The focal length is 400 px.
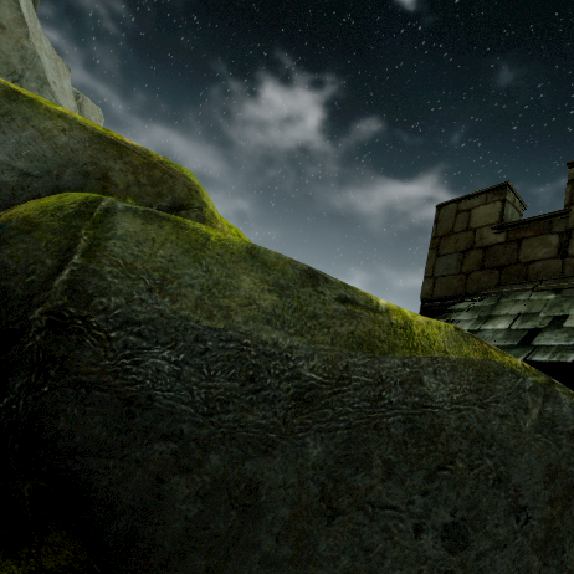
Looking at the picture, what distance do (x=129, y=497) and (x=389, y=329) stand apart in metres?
1.97

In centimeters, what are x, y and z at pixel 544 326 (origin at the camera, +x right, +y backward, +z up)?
(295, -459, -47)

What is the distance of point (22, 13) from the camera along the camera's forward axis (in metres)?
9.39

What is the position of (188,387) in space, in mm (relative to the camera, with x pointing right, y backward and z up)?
(-571, -2230, -579)

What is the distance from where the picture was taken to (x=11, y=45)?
9161mm

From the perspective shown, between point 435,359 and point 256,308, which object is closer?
point 256,308

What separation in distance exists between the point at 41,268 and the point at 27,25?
34.1 ft

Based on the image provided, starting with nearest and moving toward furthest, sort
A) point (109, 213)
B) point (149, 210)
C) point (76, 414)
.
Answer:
point (76, 414), point (109, 213), point (149, 210)

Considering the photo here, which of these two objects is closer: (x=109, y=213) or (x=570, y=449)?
(x=109, y=213)

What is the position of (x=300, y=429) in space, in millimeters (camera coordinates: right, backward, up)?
(78, -2419, -895)

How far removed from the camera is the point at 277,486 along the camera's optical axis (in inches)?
92.5

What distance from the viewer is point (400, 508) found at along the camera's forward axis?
97.9 inches

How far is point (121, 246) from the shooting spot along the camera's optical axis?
232 centimetres

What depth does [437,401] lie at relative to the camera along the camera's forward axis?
2.67m

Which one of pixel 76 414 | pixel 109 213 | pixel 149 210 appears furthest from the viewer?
pixel 149 210

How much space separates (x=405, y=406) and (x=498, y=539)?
1.10 metres

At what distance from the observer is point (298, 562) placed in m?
2.33

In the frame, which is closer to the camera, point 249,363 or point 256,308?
point 249,363

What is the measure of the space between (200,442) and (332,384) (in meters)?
0.88

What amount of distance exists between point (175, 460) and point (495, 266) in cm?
577

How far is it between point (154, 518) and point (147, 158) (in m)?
3.17

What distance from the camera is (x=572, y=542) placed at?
2725 millimetres

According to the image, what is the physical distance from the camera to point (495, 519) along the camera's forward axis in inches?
102
